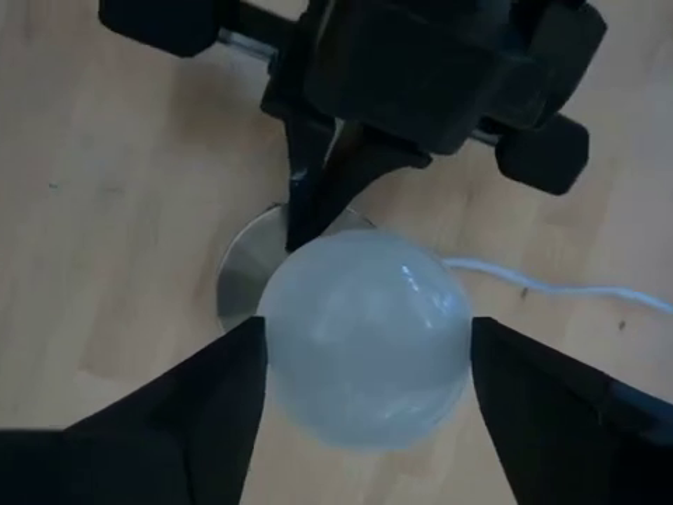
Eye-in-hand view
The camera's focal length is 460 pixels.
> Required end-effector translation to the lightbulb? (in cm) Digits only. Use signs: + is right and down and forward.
(-0.1, -0.6, 0.0)
